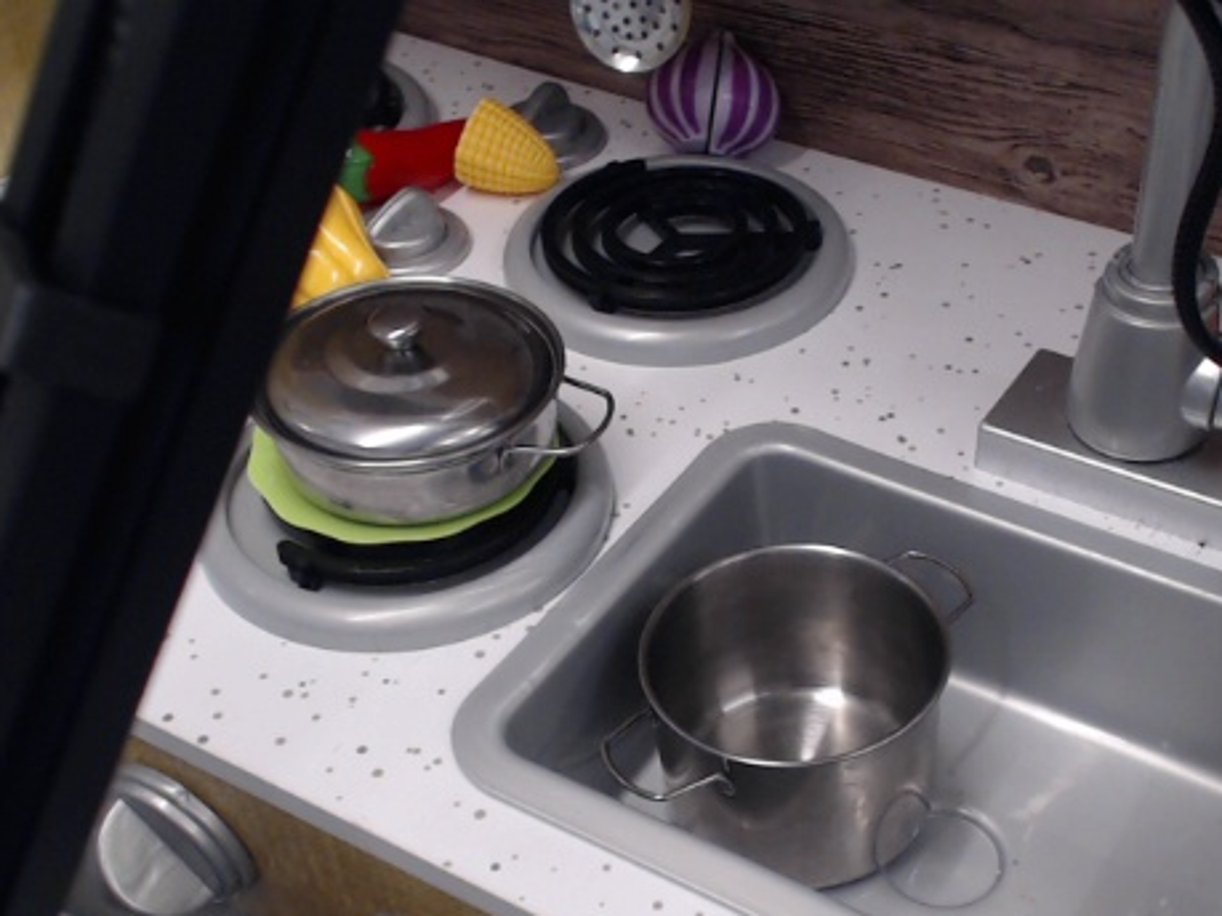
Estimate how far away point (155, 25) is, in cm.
12.8
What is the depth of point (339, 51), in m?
0.139
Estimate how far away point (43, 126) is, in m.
0.140
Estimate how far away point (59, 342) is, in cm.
13.8
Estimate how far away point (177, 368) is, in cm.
14.6
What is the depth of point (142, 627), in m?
0.159
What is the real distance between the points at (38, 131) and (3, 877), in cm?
7.5
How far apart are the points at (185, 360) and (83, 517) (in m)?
0.017
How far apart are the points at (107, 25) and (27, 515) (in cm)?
4.3
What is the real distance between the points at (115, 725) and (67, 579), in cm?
1.9
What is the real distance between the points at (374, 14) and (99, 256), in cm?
3.1
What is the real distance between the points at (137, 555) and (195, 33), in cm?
4.9
